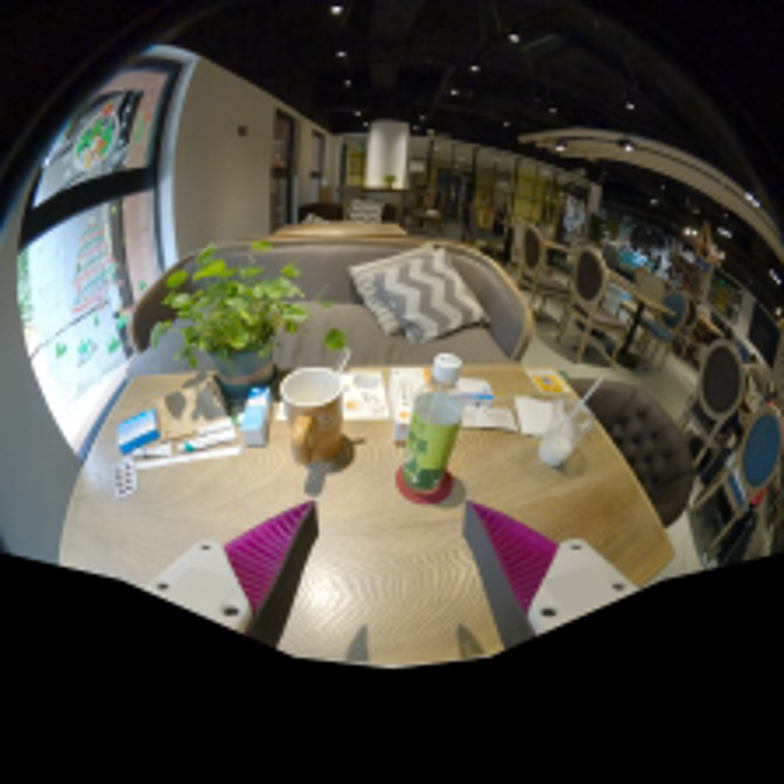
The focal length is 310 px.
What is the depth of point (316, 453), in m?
0.46
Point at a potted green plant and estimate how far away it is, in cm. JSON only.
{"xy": [239, 316], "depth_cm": 45.2}
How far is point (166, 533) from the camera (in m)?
0.32
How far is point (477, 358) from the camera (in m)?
1.19
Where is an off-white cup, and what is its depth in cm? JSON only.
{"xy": [313, 435], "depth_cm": 41.6}
